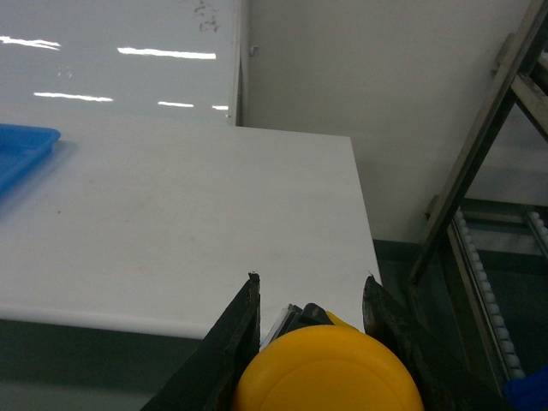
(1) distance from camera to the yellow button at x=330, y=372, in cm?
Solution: 6.5 cm
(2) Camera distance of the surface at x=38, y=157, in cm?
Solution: 56.1 cm
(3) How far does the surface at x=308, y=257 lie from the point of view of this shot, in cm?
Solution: 47.3 cm
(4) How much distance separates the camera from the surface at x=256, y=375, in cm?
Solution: 6.8 cm
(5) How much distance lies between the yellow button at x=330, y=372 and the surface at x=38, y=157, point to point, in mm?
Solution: 652 mm
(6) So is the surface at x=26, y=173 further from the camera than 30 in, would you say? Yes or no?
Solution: no
